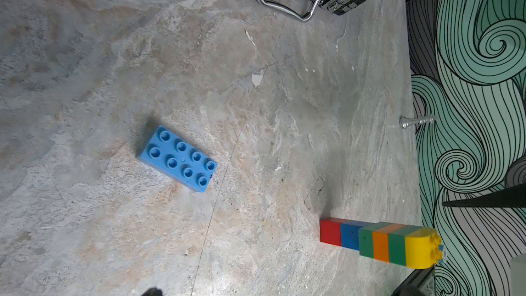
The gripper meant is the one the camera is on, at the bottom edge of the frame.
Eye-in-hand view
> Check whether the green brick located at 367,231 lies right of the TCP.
Yes.
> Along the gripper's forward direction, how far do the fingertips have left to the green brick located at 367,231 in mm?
169
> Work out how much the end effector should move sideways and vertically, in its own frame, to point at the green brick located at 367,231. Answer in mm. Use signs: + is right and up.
109, -124
